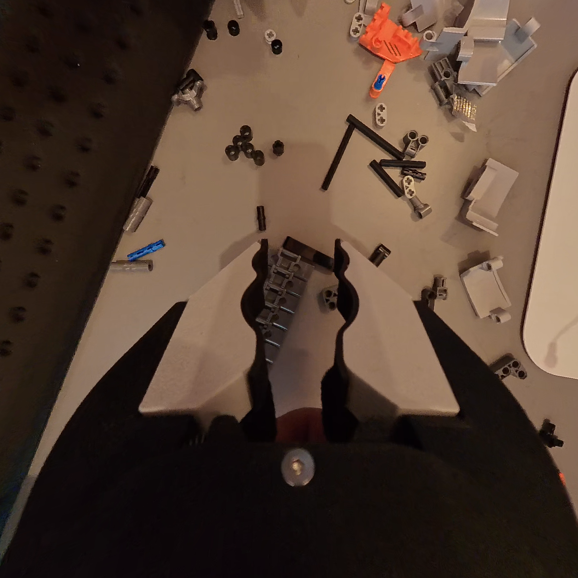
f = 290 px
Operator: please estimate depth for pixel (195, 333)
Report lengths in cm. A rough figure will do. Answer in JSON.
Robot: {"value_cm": 8}
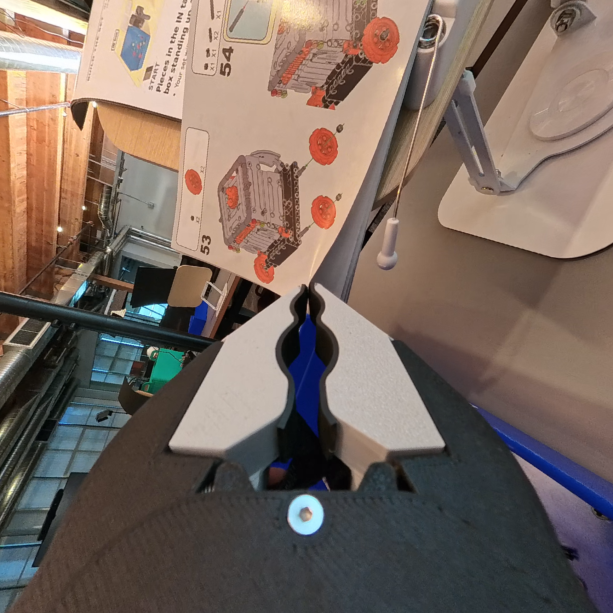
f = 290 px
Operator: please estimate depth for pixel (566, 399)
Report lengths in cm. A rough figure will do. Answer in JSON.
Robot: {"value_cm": 18}
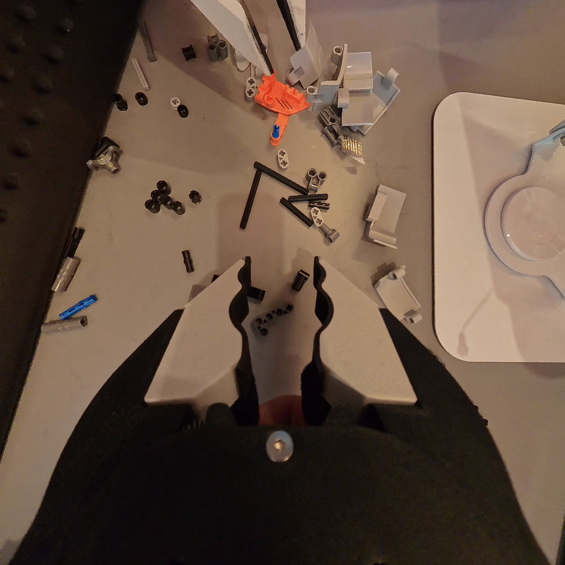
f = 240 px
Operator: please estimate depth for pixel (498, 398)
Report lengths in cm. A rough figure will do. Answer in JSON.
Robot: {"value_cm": 19}
